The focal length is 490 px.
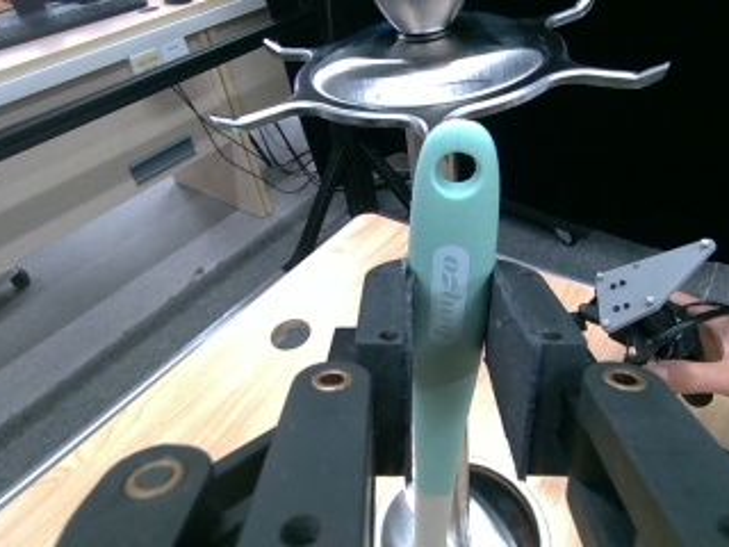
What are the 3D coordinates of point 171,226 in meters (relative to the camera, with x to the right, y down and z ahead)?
(-0.721, -0.176, 1.902)

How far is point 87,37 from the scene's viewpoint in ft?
4.174

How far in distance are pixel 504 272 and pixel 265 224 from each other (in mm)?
1776

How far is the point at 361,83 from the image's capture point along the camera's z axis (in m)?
0.138

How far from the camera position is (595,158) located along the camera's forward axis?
1301mm

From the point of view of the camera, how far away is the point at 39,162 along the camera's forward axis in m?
1.258

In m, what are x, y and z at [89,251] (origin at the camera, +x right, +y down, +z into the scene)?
(-0.991, -0.079, 1.847)

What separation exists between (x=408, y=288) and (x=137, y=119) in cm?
150.6

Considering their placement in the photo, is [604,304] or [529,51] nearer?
[529,51]

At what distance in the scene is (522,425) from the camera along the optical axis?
0.080 m

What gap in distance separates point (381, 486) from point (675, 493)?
43.1 cm

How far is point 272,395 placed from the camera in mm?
542

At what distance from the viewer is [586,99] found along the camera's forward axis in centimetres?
121.6

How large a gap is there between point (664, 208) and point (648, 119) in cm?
25.6

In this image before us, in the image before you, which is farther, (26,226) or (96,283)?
(96,283)

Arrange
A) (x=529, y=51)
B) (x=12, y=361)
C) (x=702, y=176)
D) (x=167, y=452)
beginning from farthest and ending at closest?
(x=12, y=361), (x=702, y=176), (x=529, y=51), (x=167, y=452)

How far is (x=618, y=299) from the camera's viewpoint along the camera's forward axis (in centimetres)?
35.2

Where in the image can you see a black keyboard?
[51,19]
